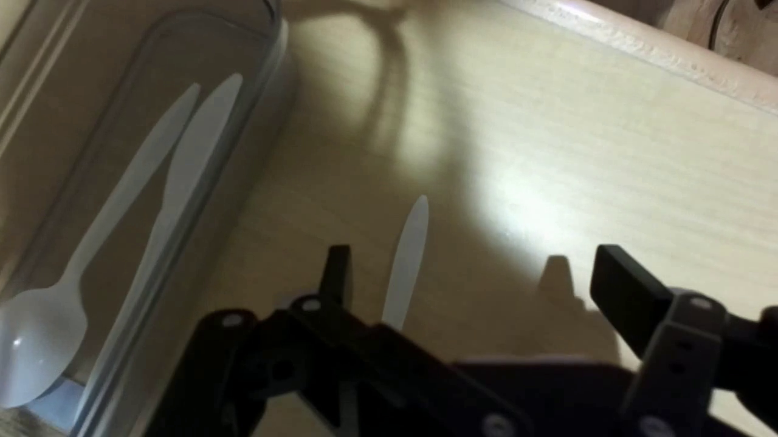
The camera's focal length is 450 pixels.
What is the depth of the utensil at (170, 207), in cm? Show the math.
Real span ≈ 14.0 cm
Endpoints: (87, 402), (224, 81)
Span in pixels = √((224 - 87)² + (402 - 81)²) = 349 px
Depth = focal length × real span / span in pixels = 450 × 14.0 / 349 = 18.1 cm
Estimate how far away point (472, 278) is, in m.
0.193
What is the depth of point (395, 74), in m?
0.204
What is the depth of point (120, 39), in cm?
20.5
